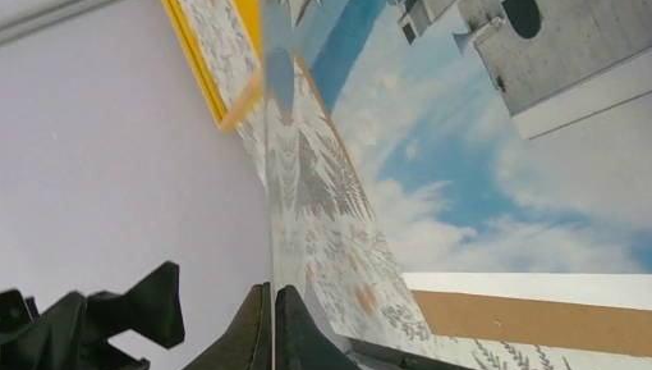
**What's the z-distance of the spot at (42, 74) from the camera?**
0.897 m

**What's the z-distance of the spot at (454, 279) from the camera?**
0.360 m

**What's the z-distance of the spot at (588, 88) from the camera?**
0.196 m

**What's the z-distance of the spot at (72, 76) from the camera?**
0.906 m

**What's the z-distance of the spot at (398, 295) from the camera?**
0.488 m

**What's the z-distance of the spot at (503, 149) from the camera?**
0.254 m

